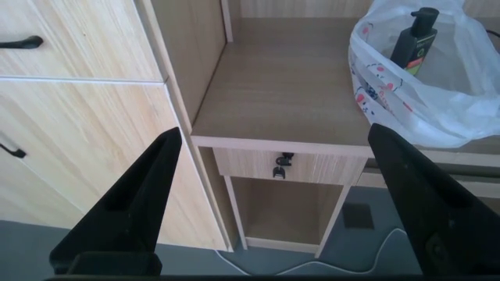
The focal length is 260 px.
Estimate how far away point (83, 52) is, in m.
0.333
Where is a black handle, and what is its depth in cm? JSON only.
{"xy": [33, 41], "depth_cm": 32.5}
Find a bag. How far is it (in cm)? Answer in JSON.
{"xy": [438, 105], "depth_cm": 31.3}
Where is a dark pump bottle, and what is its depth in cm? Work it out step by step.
Location: (417, 36)
Edges: (403, 31), (430, 45)
Apparent size = sqrt((430 - 403)^2 + (45 - 31)^2) = 30 px
Physical size: about 5.5 cm
Distance = focal length * physical size / apparent size = 260 * 5.5 / 30 = 47.7 cm
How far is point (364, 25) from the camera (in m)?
0.445
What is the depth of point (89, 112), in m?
0.423
